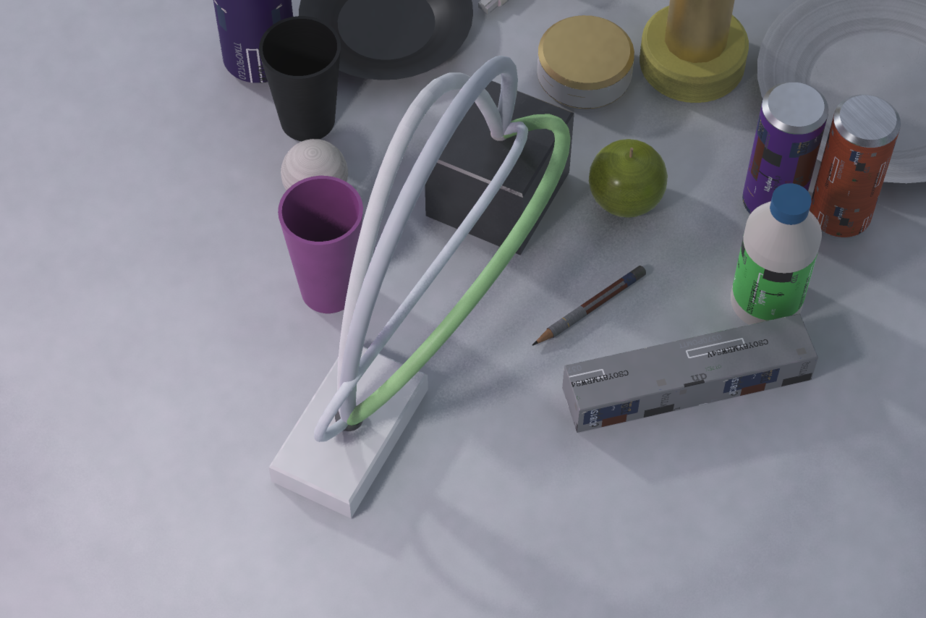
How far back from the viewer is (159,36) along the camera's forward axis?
1731mm

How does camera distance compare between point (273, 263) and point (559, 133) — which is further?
point (273, 263)

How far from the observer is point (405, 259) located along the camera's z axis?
1.600 m

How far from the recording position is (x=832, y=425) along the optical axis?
4.971 feet

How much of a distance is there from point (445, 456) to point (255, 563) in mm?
171

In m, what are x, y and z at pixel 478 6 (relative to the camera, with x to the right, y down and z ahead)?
(0.014, -0.277, 1.744)

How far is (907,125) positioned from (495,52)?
0.371 metres

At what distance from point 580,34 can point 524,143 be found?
9.10 inches

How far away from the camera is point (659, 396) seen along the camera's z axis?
149.4 cm

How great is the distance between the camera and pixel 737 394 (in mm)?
1526

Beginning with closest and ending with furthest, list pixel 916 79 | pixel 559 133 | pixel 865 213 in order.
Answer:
pixel 559 133 < pixel 865 213 < pixel 916 79

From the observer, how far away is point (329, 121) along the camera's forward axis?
165.7 cm

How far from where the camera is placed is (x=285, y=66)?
1.649m

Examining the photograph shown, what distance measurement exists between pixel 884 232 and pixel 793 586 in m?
0.343

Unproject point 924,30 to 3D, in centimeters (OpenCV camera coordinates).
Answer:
(41.8, -25.3, 172.5)

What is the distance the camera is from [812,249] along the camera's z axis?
1483 mm

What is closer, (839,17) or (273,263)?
(273,263)
